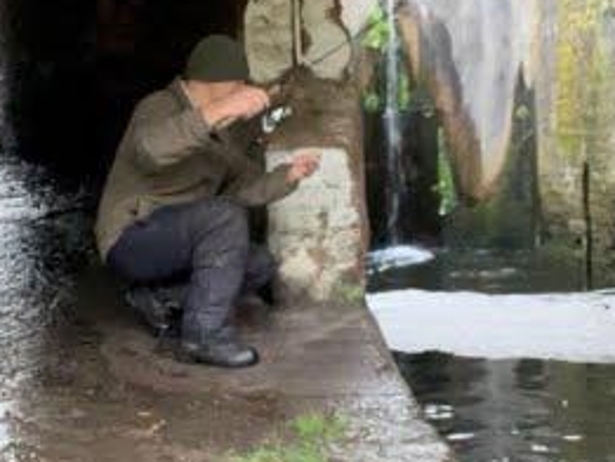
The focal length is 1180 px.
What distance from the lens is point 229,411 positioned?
4.81 meters

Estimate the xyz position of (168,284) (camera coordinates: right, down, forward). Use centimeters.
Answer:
(-72, 28, 613)

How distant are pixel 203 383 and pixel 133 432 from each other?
2.58 ft

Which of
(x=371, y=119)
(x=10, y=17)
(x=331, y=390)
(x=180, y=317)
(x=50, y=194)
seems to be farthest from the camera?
(x=371, y=119)

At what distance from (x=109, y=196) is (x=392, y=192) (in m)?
9.50

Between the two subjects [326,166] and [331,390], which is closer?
[331,390]

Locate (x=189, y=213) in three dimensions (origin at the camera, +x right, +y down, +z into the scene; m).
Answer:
(-0.58, -0.09, 5.78)

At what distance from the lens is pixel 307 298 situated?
267 inches

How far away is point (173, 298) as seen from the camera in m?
6.13

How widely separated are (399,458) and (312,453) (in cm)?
31

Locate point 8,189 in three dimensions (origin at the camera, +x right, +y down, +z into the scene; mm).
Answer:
(-2750, -378, 10880)

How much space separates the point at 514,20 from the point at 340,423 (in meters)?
11.0

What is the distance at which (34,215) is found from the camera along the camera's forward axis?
31.6 feet

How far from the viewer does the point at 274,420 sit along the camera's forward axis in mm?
4659

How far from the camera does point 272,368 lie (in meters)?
5.50

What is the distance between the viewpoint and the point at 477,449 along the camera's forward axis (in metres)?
6.28

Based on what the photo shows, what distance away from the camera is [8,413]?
483cm

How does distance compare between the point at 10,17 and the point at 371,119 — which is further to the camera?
the point at 371,119

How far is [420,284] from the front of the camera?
39.8ft

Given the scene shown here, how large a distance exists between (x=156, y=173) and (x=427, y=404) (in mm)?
2453

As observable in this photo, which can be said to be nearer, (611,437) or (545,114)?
(611,437)

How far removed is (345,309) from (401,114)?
29.3 feet

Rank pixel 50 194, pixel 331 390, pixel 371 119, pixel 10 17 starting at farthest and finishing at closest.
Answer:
pixel 371 119, pixel 10 17, pixel 50 194, pixel 331 390
